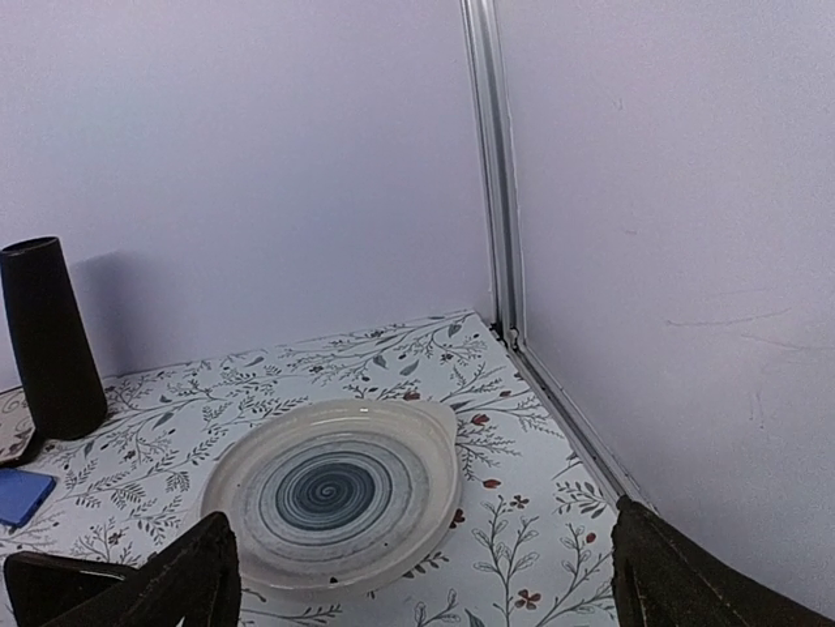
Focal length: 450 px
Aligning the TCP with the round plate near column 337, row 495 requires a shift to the left.
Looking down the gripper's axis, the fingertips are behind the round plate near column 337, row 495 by 143 mm.
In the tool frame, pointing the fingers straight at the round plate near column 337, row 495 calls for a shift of 57 mm left and 150 mm down.
